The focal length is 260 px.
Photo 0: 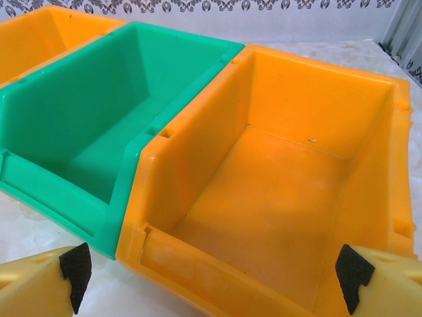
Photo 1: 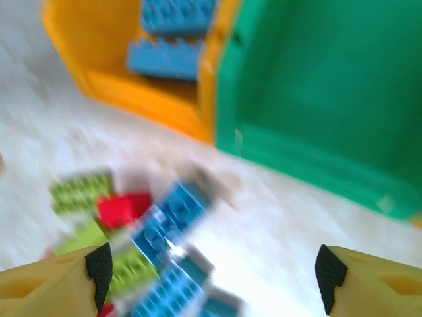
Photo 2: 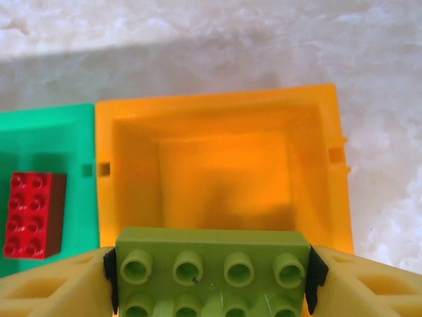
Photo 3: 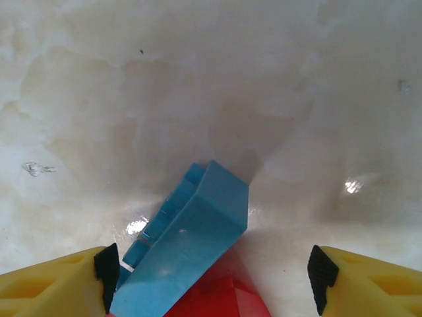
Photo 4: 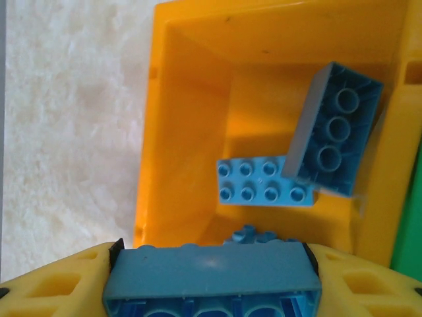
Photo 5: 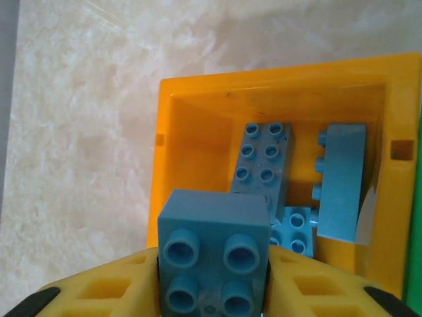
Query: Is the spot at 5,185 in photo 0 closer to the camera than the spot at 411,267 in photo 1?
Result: no
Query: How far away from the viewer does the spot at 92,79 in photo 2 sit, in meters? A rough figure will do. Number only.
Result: 0.22
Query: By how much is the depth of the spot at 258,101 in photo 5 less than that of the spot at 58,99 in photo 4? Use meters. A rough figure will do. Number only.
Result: 0.19
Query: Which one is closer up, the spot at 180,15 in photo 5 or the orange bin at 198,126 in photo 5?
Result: orange bin at 198,126 in photo 5
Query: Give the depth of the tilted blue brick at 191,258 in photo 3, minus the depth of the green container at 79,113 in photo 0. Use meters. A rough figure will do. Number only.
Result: -0.14
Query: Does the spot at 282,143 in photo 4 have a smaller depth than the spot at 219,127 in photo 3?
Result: no
